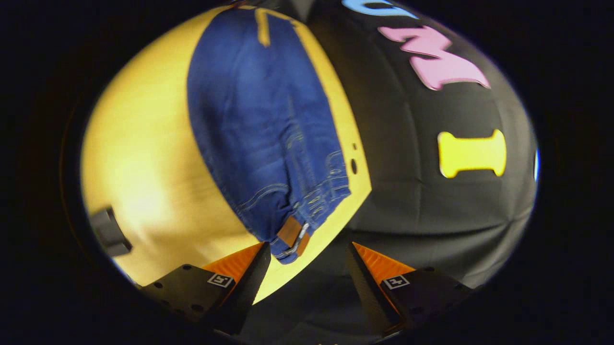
I need the depth offset of the spot at x=384, y=142 relative to the spot at x=242, y=132, please.
Answer:
~0.325m
The spot at x=254, y=138 and the spot at x=279, y=71: which is further from the camera?
Answer:
the spot at x=279, y=71
Along the viewing direction, how far away is the jeans at pixel x=293, y=234?
Answer:
~0.244m
Judge whether the spot at x=306, y=100 lies more than 0.24m away from the camera. (yes/no)
Answer:
yes
How far into the scene is the spot at x=430, y=182, counting from the camera?
Answer:
~0.444m
How far is the spot at x=241, y=164 from where the picture was taken?
Answer:
~0.190m
Report the point-to-point distance between the jeans at pixel x=293, y=234 and the spot at x=430, y=182.
Answer:
~0.531m
